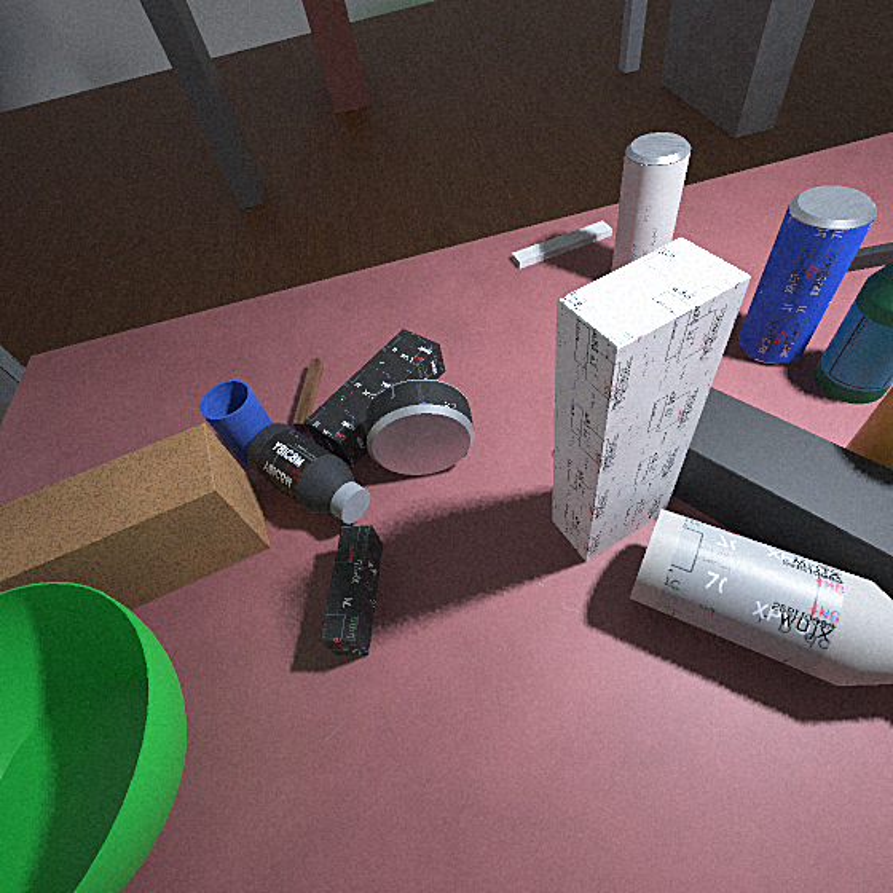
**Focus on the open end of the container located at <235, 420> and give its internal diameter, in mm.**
Approximately 40 millimetres

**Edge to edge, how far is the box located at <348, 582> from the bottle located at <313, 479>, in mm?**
Approximately 10 millimetres

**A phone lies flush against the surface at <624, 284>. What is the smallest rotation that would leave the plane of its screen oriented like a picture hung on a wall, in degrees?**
Approximately 90°

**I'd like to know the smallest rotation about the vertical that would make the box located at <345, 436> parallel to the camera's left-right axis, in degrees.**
Approximately 52°

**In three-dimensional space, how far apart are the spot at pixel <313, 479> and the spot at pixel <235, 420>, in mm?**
Approximately 86 millimetres

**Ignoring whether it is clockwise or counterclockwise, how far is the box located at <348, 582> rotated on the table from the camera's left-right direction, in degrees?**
Approximately 87°

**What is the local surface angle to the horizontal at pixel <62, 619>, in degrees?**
Approximately 72°

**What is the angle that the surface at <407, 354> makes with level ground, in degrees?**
Approximately 0°

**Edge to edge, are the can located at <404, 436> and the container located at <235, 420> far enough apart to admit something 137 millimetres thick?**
No

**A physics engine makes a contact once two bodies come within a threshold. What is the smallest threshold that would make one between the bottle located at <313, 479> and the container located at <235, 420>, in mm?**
Approximately 7 millimetres

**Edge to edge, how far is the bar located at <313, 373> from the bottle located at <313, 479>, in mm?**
Approximately 17 millimetres

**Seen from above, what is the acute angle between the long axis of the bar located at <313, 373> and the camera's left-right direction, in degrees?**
Approximately 87°

